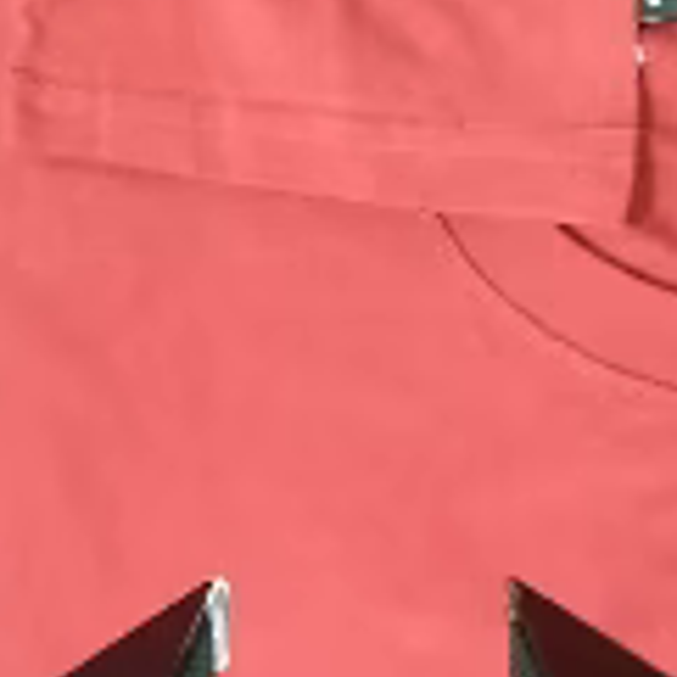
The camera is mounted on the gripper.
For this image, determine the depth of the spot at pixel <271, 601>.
approx. 14.4 in
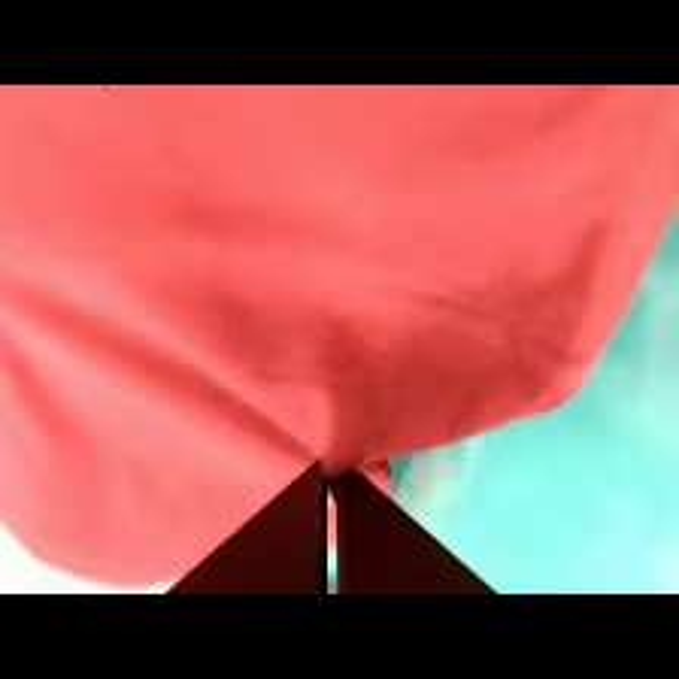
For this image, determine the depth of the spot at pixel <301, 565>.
approx. 4.5 in
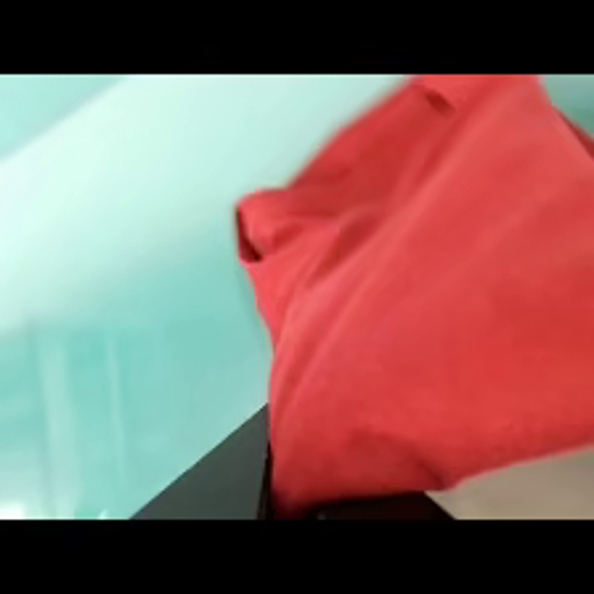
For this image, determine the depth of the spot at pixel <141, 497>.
approx. 16.6 in
